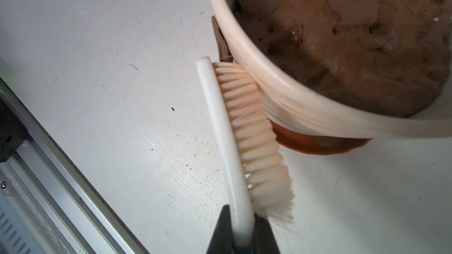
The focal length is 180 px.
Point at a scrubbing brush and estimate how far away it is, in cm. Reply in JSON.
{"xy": [258, 180], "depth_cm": 8.3}
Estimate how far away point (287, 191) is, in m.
0.08
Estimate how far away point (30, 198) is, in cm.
26.3
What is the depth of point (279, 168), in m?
0.09
